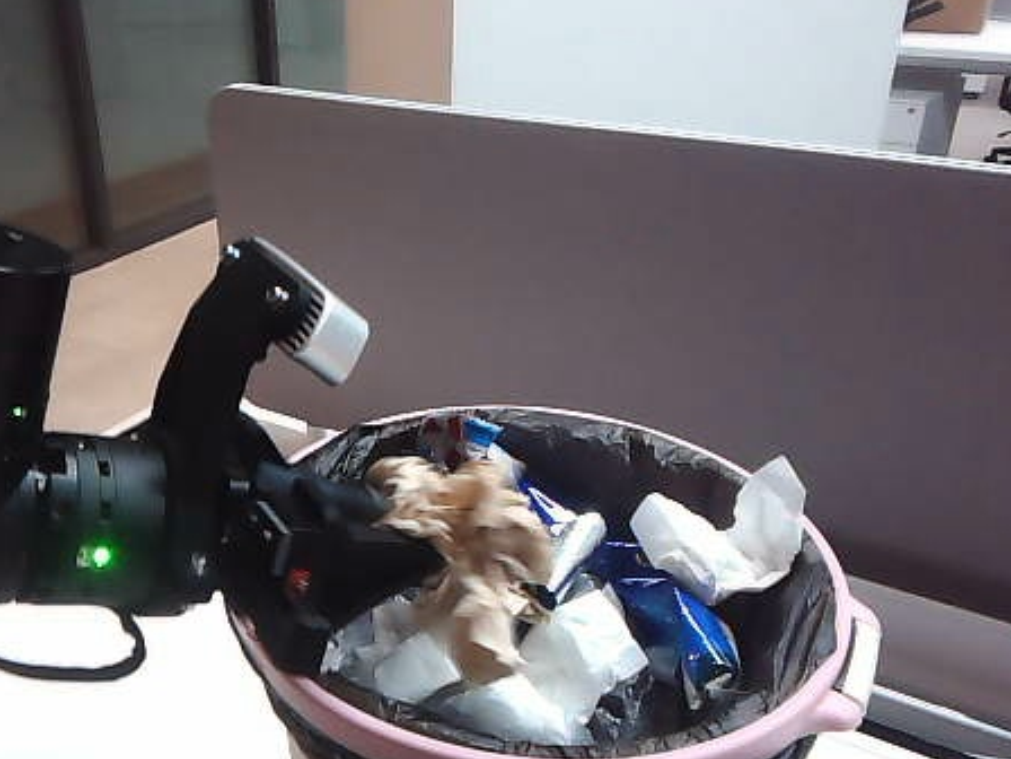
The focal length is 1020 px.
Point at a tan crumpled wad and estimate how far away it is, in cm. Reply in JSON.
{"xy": [470, 547], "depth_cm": 41.5}
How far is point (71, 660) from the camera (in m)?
0.77
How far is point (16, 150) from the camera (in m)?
3.46
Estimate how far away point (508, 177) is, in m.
0.79
